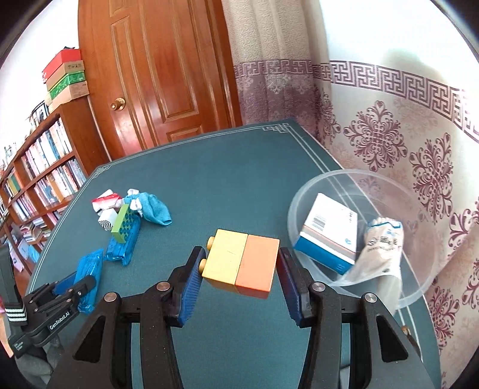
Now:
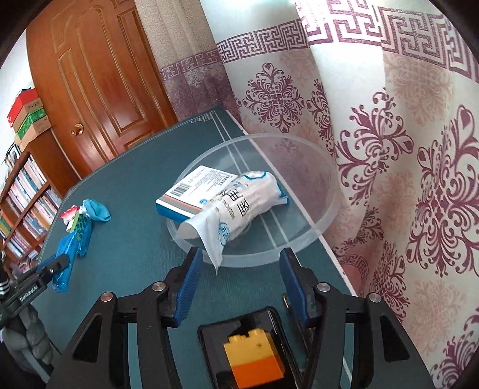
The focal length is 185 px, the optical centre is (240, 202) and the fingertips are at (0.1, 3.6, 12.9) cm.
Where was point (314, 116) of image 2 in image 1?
[414, 169]
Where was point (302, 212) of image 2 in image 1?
[406, 259]
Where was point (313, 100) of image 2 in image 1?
[418, 155]
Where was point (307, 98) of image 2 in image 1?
[412, 150]
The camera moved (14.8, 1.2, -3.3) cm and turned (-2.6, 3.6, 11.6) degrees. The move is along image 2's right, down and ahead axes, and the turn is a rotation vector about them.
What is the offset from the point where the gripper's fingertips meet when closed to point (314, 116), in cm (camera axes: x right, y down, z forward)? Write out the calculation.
Match in image 1: (414, 169)
Lens distortion: too large to triangulate
Depth by eye: about 25.0 cm
Right of the camera: about 11.7 cm
Down from the camera: about -13.5 cm
From the fingertips = (right, down, depth) - fingertips = (11.7, -13.5, 25.0) - (0.1, 3.6, 12.9) = (11.6, -17.1, 12.1) cm
Between the fingers? no
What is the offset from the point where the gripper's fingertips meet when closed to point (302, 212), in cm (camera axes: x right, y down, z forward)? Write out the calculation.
Match in image 1: (406, 259)
Lens distortion: too large to triangulate
Depth by eye: about 21.5 cm
Right of the camera: about 7.5 cm
Down from the camera: about 1.1 cm
From the fingertips = (right, down, depth) - fingertips = (7.5, 1.1, 21.5) - (0.1, 3.6, 12.9) = (7.4, -2.5, 8.6) cm
Between the fingers? no
